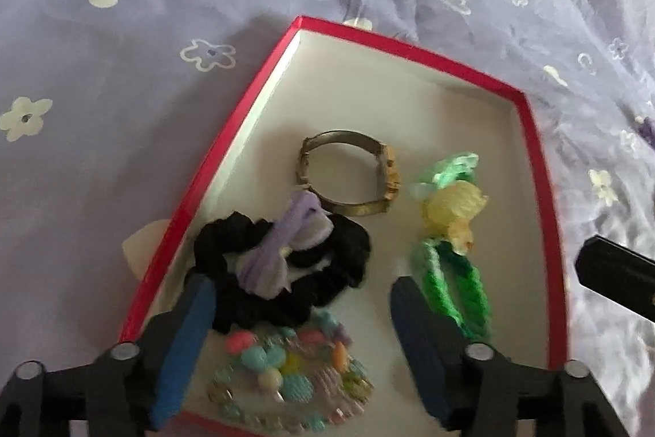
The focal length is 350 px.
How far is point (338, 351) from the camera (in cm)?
14.5
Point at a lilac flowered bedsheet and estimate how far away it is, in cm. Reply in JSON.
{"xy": [49, 101], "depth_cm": 19.7}
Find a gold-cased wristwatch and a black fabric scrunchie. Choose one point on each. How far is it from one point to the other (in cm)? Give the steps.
Gold-cased wristwatch: at (390, 181), depth ≈ 19.3 cm
Black fabric scrunchie: at (348, 245), depth ≈ 16.7 cm
Offset across the image ≈ 4.2 cm
Depth offset = 19.3 − 16.7 = 2.6 cm
Straight-line distance = √(offset across the image² + depth offset²) = √(4.2² + 2.6²) = 4.9 cm
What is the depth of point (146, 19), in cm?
25.5
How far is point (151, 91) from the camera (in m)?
0.217
